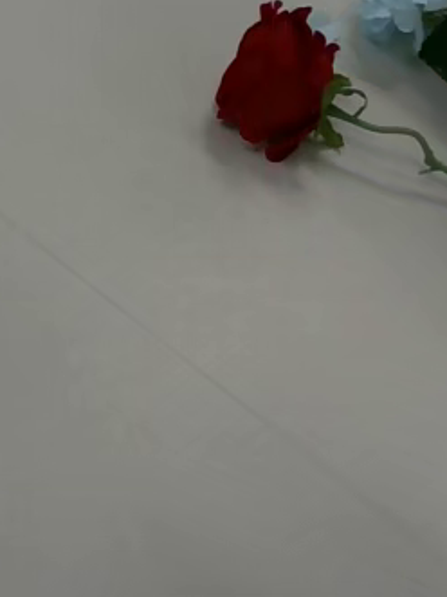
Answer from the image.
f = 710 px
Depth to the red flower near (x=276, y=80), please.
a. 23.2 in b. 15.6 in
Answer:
b.
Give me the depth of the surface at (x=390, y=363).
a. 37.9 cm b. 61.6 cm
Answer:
a.
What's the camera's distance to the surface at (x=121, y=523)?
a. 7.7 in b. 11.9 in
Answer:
b.
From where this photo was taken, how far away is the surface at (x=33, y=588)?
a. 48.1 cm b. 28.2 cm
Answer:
b.
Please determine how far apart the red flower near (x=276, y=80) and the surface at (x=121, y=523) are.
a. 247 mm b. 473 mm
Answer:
a.
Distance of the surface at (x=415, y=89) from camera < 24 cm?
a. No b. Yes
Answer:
a.
